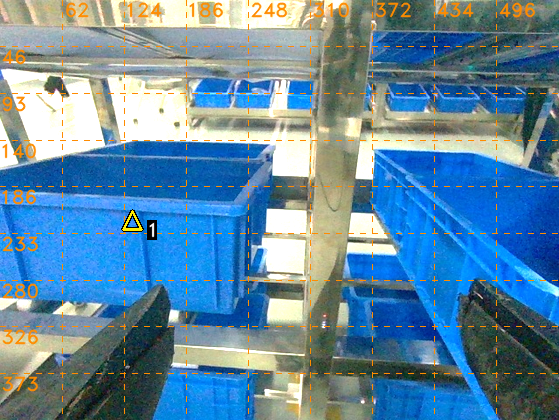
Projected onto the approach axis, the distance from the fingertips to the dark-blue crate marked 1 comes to 33cm.
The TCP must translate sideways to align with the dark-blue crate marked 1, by 21cm to the left.
